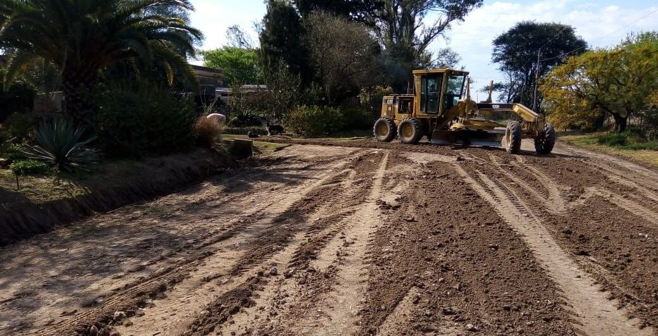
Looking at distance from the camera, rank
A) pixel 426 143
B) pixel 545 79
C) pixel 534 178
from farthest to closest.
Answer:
pixel 545 79
pixel 426 143
pixel 534 178

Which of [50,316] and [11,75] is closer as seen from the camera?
[50,316]

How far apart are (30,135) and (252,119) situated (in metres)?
16.8

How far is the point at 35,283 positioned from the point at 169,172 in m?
6.85

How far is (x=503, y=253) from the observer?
19.2ft

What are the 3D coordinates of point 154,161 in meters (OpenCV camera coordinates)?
(-4.31, -0.16, 12.13)

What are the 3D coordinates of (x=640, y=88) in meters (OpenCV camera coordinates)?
(14.76, -3.78, 23.36)

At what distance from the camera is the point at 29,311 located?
455cm

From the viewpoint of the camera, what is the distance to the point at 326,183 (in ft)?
35.5

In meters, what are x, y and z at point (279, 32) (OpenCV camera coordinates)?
(-3.10, -8.56, 31.16)

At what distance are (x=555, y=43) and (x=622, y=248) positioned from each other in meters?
57.3

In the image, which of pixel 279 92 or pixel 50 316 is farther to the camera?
pixel 279 92

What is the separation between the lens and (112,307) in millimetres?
4535

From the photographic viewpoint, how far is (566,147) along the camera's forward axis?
830 inches

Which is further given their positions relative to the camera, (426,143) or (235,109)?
(235,109)

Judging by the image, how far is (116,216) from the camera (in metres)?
8.59

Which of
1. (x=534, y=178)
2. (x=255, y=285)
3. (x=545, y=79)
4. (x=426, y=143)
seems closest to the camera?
(x=255, y=285)

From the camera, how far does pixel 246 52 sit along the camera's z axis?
54.5 m

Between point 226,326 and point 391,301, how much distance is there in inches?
59.0

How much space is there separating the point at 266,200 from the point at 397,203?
8.14 feet

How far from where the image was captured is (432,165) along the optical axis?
12.6 meters

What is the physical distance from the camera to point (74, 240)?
705cm

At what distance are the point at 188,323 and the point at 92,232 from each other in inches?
157
